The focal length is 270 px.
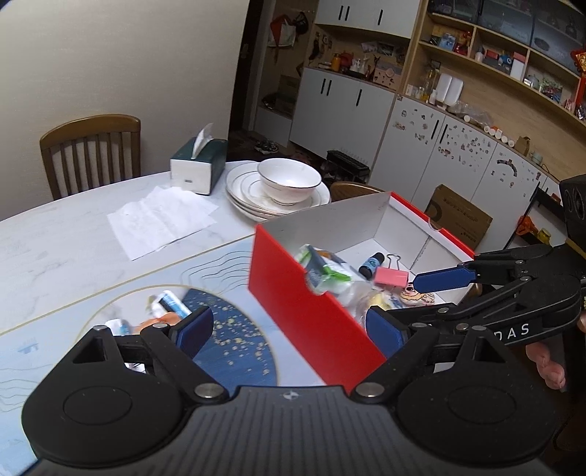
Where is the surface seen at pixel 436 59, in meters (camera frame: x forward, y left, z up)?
(1.579, -1.159, 1.462)

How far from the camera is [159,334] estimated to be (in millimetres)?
85

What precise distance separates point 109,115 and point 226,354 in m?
1.037

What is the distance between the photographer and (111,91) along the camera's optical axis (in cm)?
80.3

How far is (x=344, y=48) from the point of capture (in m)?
2.152

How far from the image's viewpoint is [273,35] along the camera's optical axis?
2298 mm

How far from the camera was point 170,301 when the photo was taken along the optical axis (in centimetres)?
29.7

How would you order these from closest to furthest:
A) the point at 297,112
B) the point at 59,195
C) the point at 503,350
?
the point at 503,350, the point at 59,195, the point at 297,112

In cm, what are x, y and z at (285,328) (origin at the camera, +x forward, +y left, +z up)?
(31.9, 0.6, -10.1)

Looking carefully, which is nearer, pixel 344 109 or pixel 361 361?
pixel 361 361

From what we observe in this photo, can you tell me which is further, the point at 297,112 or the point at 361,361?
the point at 297,112

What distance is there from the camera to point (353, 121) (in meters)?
2.059

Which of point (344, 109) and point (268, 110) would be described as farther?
point (268, 110)

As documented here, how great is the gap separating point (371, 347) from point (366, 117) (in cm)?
213.0

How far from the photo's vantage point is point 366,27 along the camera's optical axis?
5.298 ft

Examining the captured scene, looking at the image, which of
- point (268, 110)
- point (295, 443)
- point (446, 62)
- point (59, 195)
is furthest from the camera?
point (268, 110)

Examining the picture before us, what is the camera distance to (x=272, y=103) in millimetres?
2728

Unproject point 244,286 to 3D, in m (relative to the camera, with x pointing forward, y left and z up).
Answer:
(0.373, 0.064, -0.059)

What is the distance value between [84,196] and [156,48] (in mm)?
795

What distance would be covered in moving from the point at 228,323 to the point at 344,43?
2.796m

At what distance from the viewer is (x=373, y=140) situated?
198.6cm

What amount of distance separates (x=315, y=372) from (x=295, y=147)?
2.705m

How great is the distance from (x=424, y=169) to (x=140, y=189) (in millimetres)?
1830
